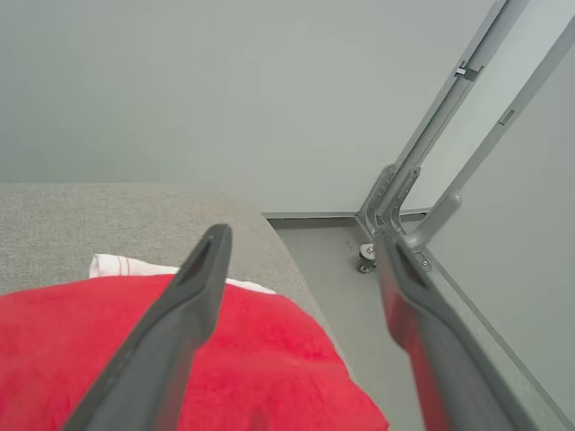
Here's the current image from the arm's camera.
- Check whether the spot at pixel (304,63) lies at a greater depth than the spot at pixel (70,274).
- yes
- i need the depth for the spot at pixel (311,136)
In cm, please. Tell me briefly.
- Approximately 72cm.
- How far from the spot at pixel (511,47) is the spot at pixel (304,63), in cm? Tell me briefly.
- Estimated: 43cm.
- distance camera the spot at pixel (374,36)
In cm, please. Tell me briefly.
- The camera is 63cm from the spot at pixel (374,36).
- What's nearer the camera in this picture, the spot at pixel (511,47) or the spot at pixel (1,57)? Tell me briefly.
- The spot at pixel (1,57) is nearer.
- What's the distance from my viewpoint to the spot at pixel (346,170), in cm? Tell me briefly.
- Maybe 82cm.
